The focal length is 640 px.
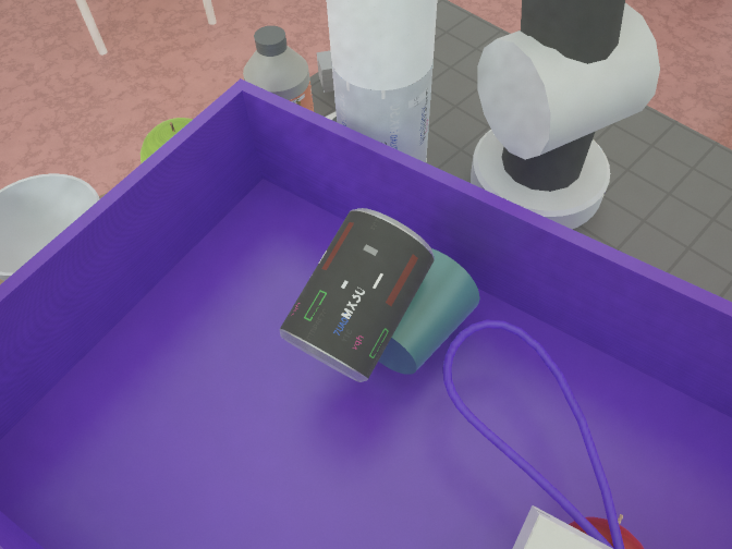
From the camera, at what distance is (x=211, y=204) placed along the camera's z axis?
0.629 meters

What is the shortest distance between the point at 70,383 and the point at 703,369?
522 mm

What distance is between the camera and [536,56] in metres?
0.501

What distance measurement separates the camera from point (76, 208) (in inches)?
25.47

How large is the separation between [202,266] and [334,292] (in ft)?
0.746

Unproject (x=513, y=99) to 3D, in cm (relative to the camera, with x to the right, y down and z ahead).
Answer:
(12.6, -14.9, 54.3)

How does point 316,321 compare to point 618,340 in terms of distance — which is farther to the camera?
point 618,340

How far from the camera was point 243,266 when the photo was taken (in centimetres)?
62.1

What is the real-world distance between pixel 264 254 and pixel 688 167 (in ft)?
1.506

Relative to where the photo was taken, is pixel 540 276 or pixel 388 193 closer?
pixel 540 276

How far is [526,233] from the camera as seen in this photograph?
50.3cm

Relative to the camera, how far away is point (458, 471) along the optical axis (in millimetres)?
504

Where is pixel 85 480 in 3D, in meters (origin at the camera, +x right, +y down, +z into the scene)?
(-0.220, 0.162, 0.509)

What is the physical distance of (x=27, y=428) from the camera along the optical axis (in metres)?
0.535

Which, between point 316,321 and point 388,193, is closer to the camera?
point 316,321

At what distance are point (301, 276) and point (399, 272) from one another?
18.4cm

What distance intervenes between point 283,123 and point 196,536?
35.3 centimetres

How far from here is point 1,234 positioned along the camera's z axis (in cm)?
62.6

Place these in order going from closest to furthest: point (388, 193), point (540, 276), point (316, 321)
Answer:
point (316, 321) → point (540, 276) → point (388, 193)

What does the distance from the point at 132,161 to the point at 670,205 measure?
160.6 cm

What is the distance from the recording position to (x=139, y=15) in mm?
2291

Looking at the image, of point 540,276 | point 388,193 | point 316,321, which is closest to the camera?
point 316,321

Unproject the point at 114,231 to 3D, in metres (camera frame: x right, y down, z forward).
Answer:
(-0.206, -0.035, 0.532)
